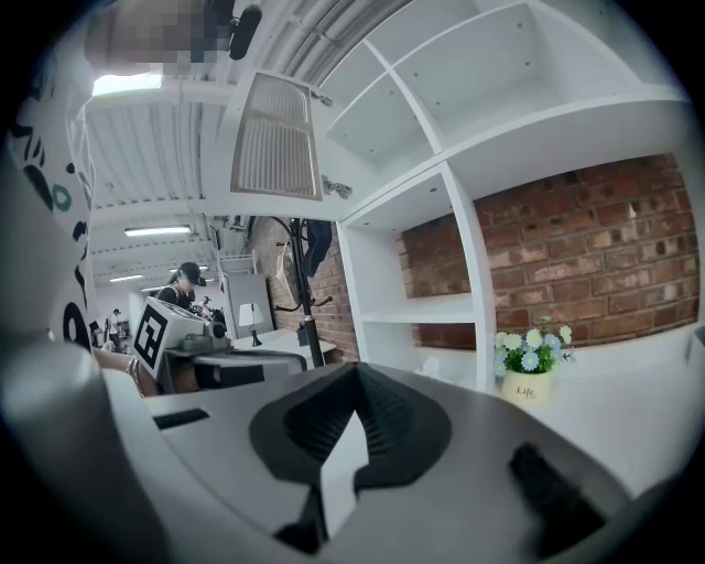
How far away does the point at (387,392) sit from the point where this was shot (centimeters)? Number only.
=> 7.0
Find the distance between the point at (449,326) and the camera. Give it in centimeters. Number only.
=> 53.0
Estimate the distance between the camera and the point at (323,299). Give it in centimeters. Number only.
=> 115.4
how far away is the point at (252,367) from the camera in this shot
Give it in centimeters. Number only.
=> 12.5
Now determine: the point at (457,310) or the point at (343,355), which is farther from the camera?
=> point at (343,355)
